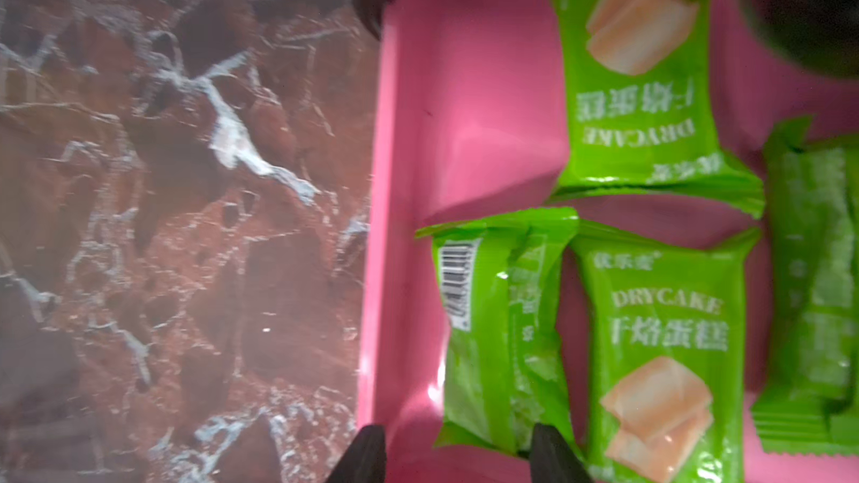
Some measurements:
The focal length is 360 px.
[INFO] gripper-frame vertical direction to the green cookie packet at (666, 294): up
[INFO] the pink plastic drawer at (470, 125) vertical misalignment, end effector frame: up: 2.5 inches
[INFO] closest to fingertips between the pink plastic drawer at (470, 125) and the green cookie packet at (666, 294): the green cookie packet
